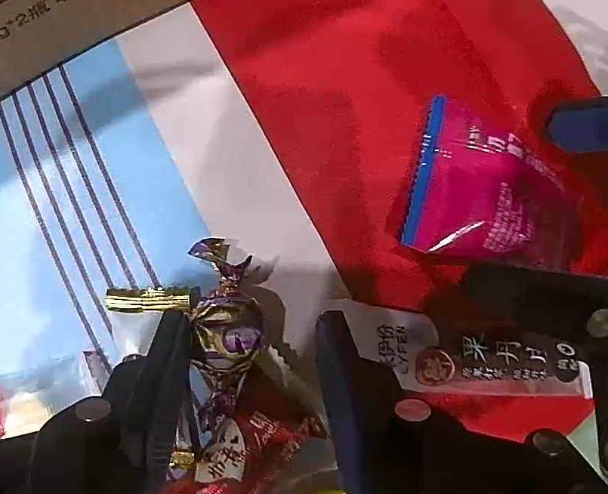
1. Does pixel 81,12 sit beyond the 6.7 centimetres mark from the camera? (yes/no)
yes
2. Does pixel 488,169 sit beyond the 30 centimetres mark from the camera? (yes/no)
no
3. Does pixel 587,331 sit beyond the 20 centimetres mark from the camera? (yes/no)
no
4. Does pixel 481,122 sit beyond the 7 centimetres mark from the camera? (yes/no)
yes
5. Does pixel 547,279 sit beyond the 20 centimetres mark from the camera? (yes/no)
no
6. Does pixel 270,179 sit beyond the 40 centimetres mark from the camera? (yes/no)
no
